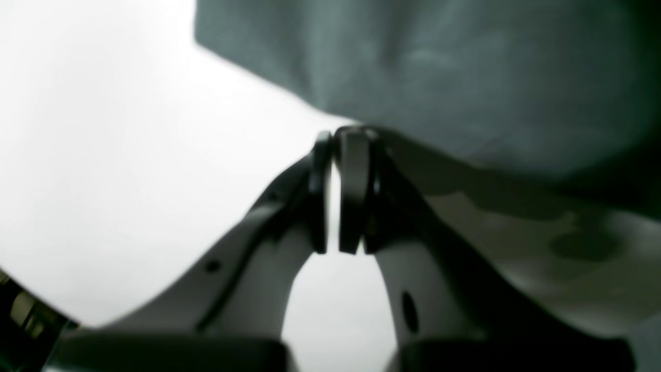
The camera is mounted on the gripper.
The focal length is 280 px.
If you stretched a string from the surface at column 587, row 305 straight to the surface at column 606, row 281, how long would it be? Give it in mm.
around 17 mm
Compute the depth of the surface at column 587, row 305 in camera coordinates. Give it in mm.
around 140 mm
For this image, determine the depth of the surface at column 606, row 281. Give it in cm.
around 13.1 cm
